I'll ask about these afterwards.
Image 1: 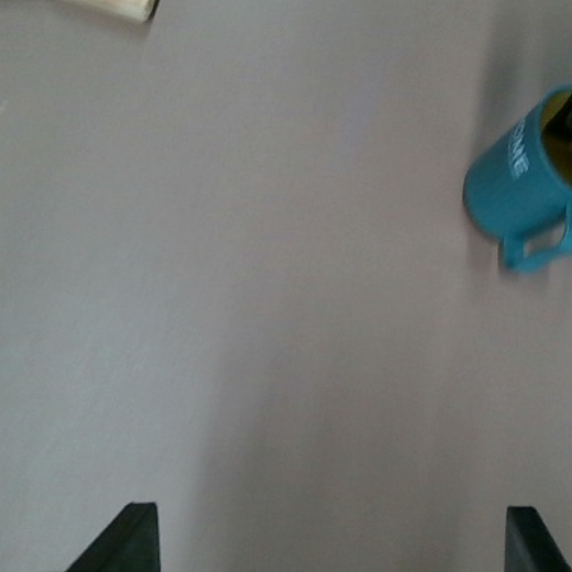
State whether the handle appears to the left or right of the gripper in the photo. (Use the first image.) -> Right.
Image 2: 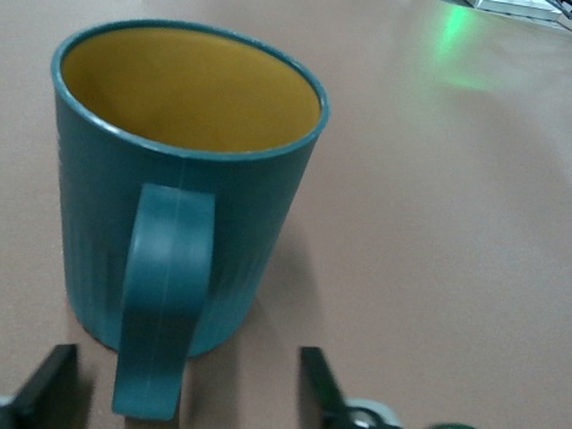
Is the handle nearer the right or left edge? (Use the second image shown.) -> Left.
